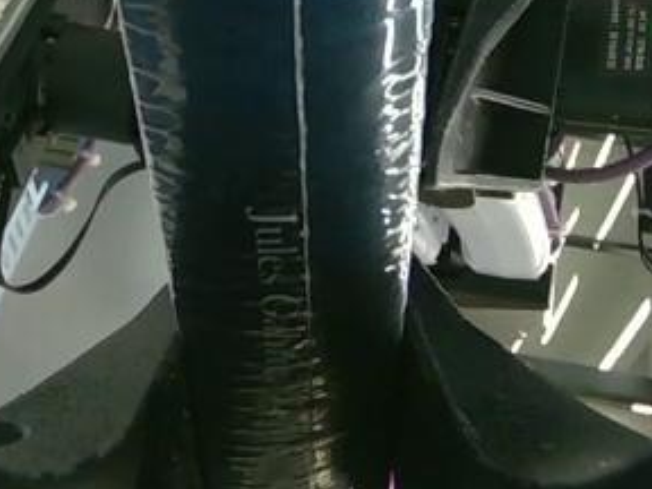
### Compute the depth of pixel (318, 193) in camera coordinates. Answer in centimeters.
8.5

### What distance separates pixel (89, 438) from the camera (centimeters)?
7.2

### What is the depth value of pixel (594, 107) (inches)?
12.9

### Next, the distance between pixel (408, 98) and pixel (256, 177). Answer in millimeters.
16

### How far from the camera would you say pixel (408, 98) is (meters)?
0.082

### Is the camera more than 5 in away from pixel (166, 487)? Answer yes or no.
No.

